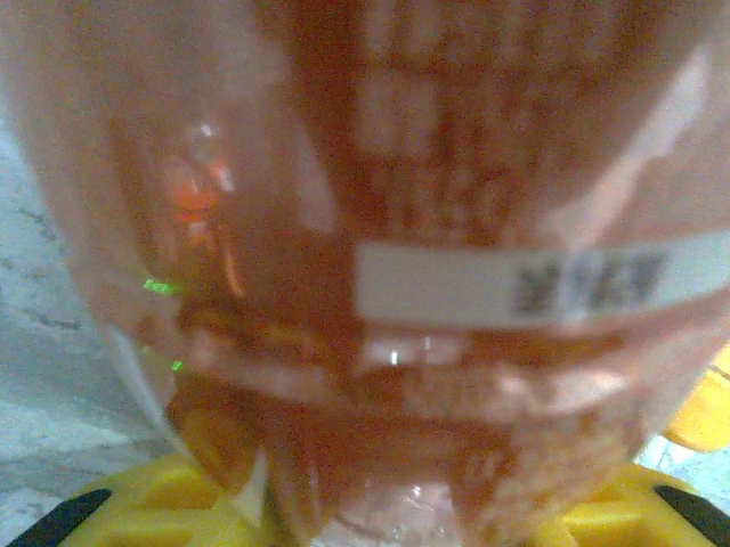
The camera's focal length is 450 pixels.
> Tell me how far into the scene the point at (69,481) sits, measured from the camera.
The point at (69,481) lies at roughly 79 mm from the camera.
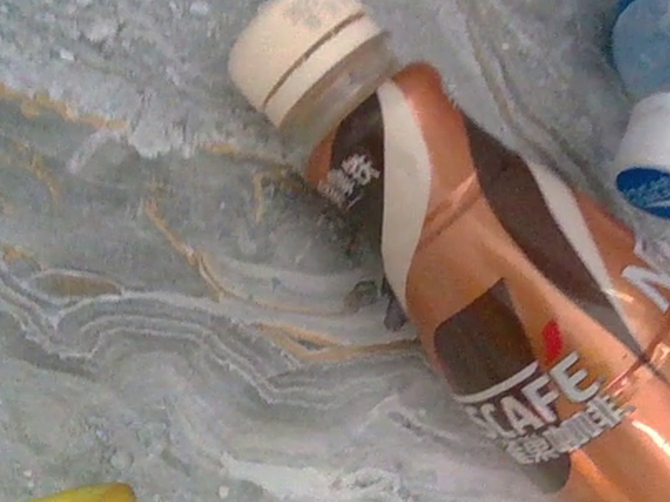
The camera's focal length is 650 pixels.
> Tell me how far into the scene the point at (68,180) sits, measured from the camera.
The point at (68,180) lies at roughly 146 mm from the camera.
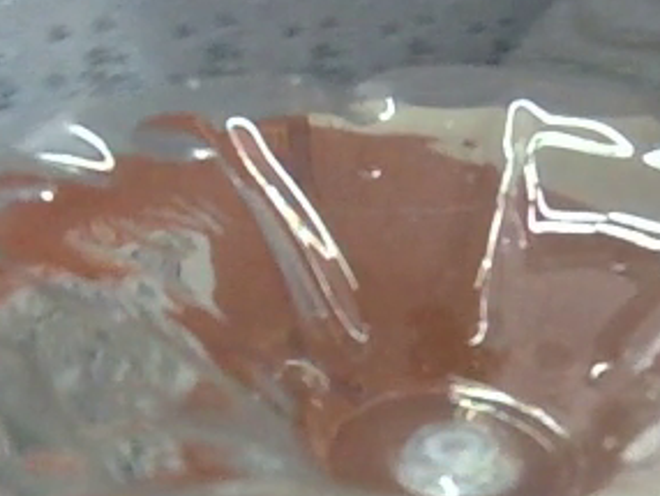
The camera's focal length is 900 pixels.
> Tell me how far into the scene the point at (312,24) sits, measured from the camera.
The point at (312,24) lies at roughly 729 mm from the camera.
